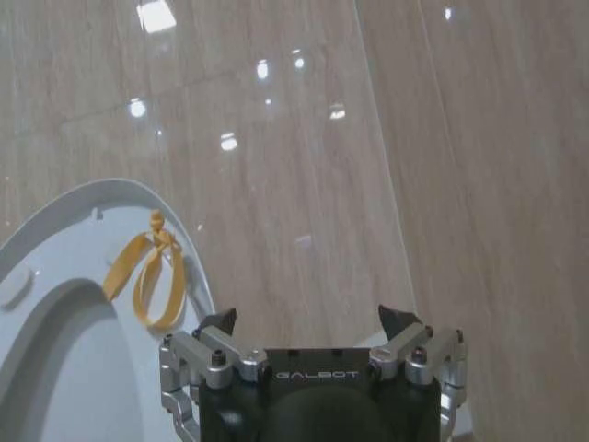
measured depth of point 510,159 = 0.267 m
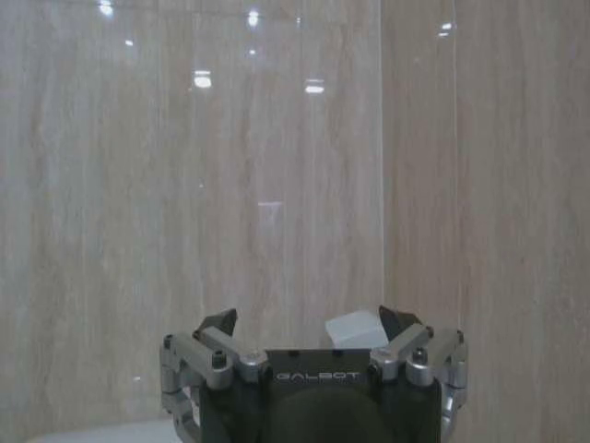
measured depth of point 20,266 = 0.563 m
